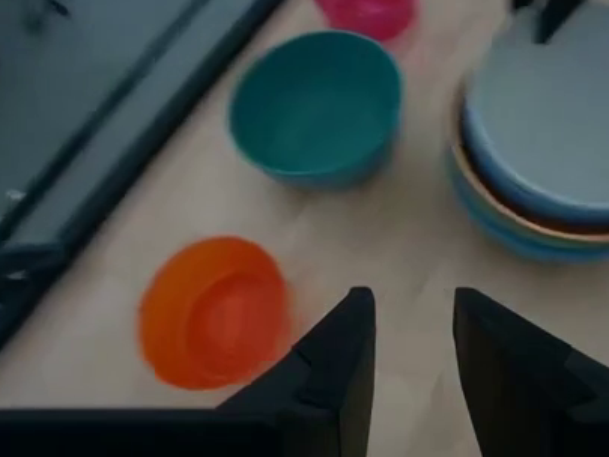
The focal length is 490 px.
camera-to-pixel 69,6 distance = 189.9 cm.
Euclidean pixel 93,194–pixel 354,430 = 46.4 cm.
camera range to pixel 128,289 = 45.3 cm.
